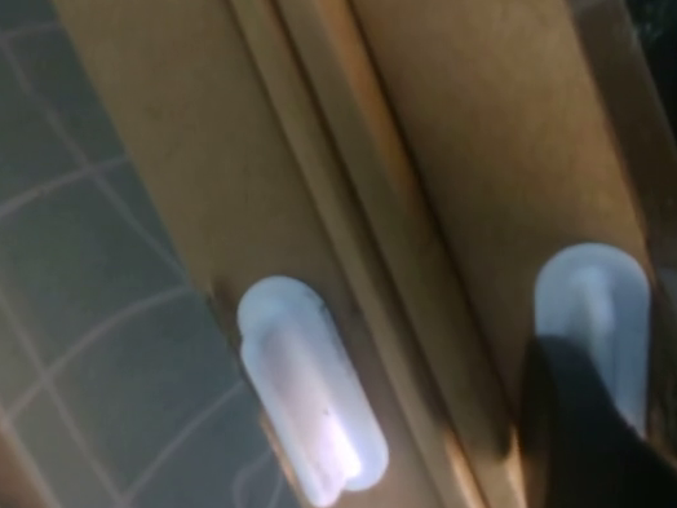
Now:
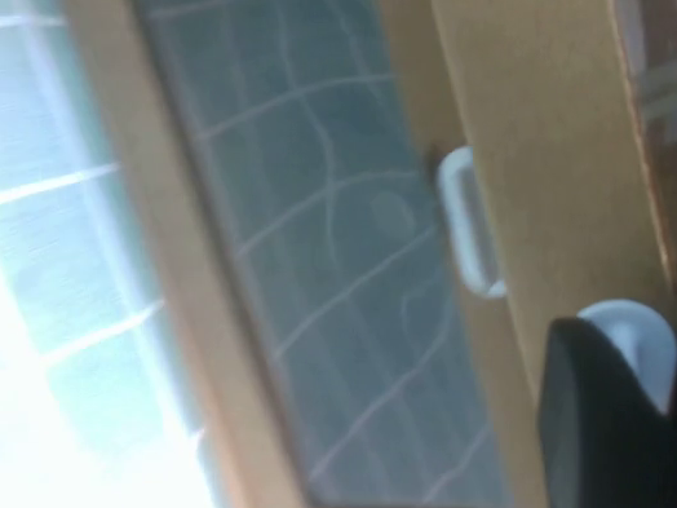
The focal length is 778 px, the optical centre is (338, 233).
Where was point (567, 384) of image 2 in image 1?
on the gripper
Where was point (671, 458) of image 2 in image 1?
on the gripper
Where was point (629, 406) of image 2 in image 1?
on the gripper
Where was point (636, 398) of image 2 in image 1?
on the gripper
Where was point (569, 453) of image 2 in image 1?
on the gripper
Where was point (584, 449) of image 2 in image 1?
on the gripper
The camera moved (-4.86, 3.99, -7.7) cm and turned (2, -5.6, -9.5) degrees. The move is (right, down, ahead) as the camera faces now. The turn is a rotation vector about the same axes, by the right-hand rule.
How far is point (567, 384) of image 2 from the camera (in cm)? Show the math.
Same point in image 1: it moves with the camera, so can't triangulate
Depth by eye ≈ 9.4 cm
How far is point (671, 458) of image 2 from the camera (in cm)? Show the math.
Same point in image 1: it moves with the camera, so can't triangulate
Depth by eye ≈ 7.5 cm
